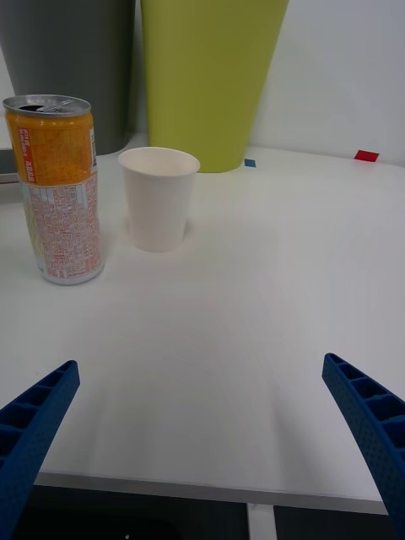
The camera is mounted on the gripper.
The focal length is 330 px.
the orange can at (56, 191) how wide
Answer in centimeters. 5.0 cm
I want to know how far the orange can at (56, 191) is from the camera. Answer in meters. 0.219 m
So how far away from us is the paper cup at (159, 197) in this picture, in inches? 11.0 in
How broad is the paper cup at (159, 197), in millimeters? 58 mm
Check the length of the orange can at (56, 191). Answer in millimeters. 138 mm
